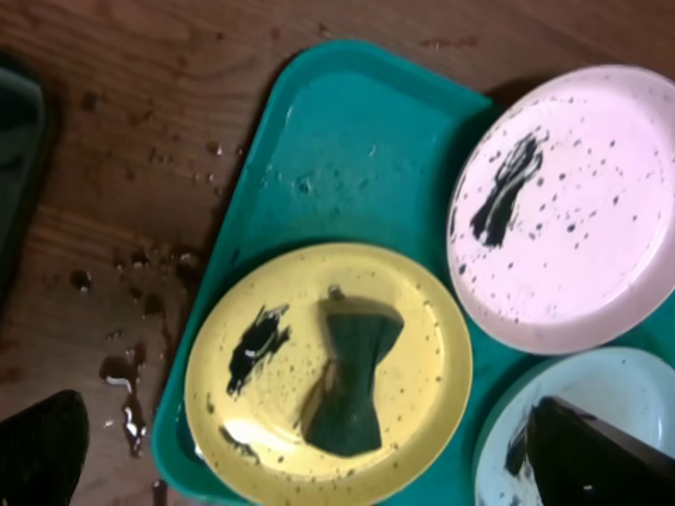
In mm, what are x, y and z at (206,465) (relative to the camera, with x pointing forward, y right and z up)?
(300, -88, -143)

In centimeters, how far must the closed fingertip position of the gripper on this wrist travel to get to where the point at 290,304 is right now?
19.9

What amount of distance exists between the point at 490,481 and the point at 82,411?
0.35m

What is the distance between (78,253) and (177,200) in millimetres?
66

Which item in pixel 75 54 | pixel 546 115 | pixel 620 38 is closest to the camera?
pixel 75 54

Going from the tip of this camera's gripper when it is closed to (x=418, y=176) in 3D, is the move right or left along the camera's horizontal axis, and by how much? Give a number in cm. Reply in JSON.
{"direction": "right", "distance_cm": 5.8}

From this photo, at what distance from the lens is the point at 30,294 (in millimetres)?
255

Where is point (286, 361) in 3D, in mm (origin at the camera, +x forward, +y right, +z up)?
(299, -34, -72)

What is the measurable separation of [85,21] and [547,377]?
37.5cm

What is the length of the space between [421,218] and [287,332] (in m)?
0.11

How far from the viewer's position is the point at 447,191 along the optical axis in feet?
1.00

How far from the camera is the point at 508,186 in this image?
0.979 feet

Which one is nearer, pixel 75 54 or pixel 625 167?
pixel 75 54

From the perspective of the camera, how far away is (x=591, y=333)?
33.3cm

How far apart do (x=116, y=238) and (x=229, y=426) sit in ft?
0.47

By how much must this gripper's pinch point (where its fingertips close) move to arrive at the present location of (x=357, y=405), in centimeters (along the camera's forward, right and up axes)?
(19.3, 1.9, -6.2)

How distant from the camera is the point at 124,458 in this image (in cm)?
28.8

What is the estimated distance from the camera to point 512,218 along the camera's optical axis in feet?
1.01

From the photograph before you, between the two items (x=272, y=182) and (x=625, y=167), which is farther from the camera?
(x=625, y=167)

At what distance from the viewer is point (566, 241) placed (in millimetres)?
319

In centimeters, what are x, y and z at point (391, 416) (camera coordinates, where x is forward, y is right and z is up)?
(32.6, 3.8, -11.6)

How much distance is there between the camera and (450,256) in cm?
28.9

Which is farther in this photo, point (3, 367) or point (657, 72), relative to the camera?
point (657, 72)

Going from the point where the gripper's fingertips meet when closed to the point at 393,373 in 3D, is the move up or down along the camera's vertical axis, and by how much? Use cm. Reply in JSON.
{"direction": "down", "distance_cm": 4.9}

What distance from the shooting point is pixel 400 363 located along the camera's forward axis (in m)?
0.32

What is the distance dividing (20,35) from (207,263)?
0.16m

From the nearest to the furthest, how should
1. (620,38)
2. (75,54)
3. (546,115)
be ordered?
(75,54) → (546,115) → (620,38)
